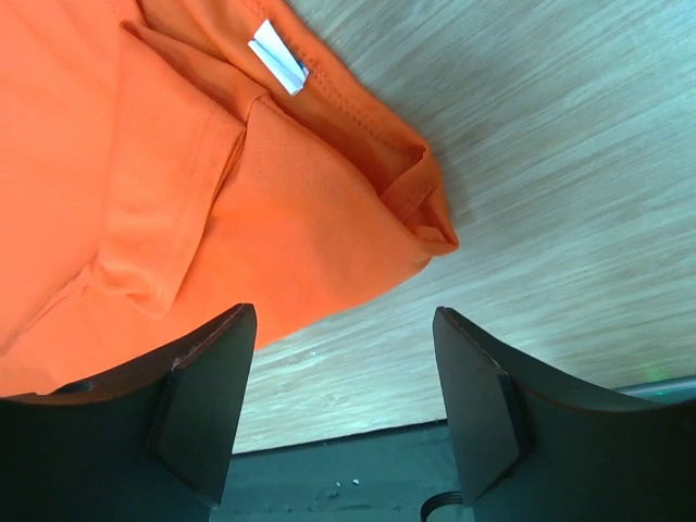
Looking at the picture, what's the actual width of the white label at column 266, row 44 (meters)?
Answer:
Close to 0.01 meters.
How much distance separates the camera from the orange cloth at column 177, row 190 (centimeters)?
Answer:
About 20 centimeters from the camera.
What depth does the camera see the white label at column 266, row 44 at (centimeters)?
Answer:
Somewhere near 16 centimeters.
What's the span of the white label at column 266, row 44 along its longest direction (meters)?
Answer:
0.03 meters end to end.
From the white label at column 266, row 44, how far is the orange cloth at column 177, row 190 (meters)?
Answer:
Approximately 0.08 meters.
